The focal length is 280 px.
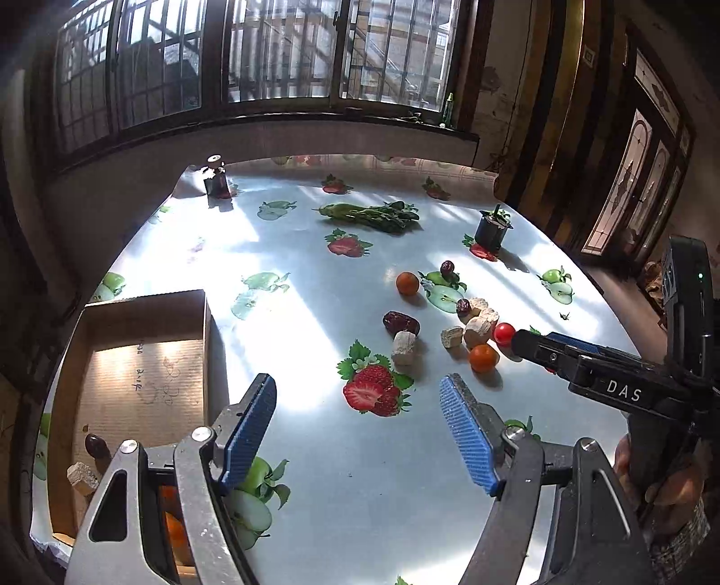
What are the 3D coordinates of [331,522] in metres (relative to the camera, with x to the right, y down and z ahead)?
(-0.022, 0.180, 0.174)

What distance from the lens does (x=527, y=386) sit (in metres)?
0.29

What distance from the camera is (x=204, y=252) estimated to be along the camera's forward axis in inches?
16.03

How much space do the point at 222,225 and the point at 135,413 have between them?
0.38 metres

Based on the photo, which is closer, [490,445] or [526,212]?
[490,445]

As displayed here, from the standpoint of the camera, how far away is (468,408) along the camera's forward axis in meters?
0.09

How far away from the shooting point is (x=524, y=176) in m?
1.20

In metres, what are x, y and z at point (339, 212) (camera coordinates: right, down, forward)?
(-0.037, -0.171, 0.499)

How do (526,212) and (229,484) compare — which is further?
(526,212)

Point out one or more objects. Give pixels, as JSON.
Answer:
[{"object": "cardboard box", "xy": [68, 356]}, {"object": "date", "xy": [93, 446]}, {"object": "beige chunk", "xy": [82, 477]}]

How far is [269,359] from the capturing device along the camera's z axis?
0.28 metres

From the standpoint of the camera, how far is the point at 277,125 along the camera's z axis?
1.03 meters

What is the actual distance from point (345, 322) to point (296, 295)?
0.08 m

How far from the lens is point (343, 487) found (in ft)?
0.65

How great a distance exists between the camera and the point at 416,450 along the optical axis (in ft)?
0.75

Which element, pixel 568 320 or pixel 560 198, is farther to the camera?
pixel 560 198

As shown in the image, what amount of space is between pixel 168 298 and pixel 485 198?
78.8cm

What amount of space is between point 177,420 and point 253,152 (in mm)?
1254
